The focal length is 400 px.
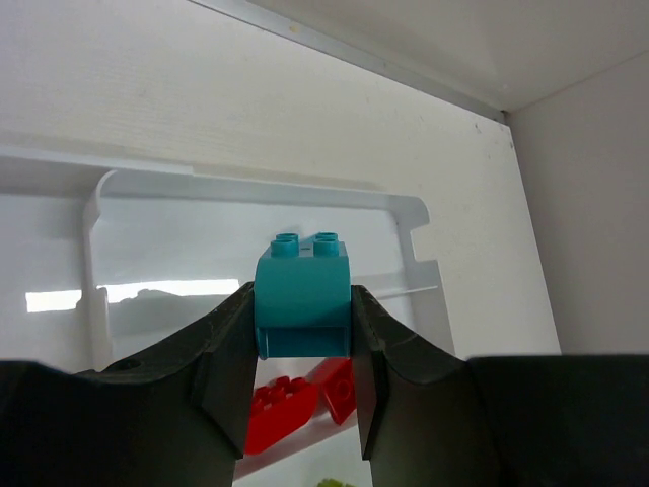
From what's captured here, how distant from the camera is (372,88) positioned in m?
0.40

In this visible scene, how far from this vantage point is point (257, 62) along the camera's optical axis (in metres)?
0.30

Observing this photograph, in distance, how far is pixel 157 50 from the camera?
0.25 metres

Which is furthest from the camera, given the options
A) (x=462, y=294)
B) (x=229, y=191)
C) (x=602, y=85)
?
(x=602, y=85)

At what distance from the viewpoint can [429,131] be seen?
0.45m

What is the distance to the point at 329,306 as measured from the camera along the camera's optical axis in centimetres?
12.9

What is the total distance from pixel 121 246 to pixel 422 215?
0.798 feet

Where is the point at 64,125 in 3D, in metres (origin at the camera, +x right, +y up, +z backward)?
(-0.140, 0.066, -0.210)

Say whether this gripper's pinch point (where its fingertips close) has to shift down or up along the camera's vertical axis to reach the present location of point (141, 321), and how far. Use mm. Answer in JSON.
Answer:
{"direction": "down", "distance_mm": 22}

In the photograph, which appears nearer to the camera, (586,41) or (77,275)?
(77,275)

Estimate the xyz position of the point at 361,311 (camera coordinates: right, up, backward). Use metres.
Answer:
(0.010, -0.018, -0.111)

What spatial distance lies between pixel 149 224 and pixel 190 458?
181mm

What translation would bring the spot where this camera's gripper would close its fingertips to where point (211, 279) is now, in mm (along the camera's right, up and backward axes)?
(-65, -2, -93)

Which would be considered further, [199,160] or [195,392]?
[199,160]

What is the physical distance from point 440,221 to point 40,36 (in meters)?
0.36

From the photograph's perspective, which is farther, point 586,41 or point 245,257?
point 586,41

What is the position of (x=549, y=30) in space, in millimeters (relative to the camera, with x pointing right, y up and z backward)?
(244, 239, -429)

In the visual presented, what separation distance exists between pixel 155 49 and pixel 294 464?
281 mm

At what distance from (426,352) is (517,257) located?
506 mm

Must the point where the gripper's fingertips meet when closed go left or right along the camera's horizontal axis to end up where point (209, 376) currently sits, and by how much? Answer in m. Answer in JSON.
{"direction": "left", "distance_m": 0.017}

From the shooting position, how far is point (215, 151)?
0.27m

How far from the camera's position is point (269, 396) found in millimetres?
224

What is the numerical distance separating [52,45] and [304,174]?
0.568ft

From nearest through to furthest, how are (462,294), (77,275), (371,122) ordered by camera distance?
(77,275), (371,122), (462,294)

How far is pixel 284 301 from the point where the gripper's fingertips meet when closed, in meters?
0.02

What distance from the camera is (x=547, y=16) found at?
0.40 m

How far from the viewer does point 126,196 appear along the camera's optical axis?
0.22 m
